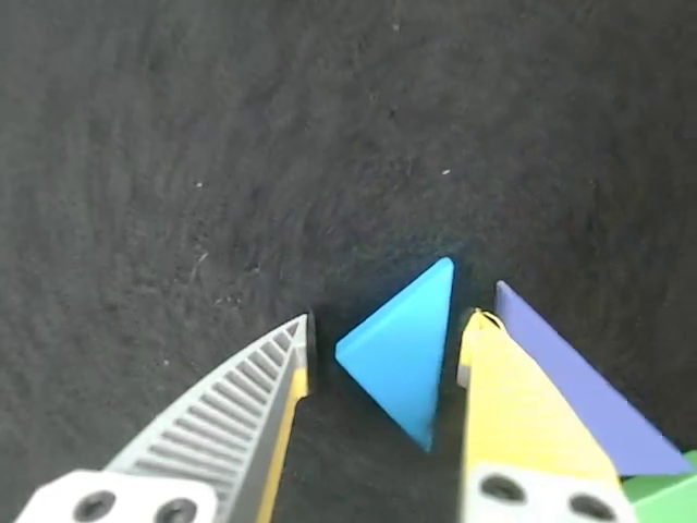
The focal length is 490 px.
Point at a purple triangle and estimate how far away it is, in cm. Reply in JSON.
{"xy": [577, 396], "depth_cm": 10.3}
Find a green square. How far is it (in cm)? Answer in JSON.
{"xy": [667, 500], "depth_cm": 11.5}
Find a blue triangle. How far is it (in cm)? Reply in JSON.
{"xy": [403, 349], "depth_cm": 10.8}
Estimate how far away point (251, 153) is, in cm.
10.1
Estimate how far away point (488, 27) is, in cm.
9.5
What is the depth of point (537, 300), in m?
0.108
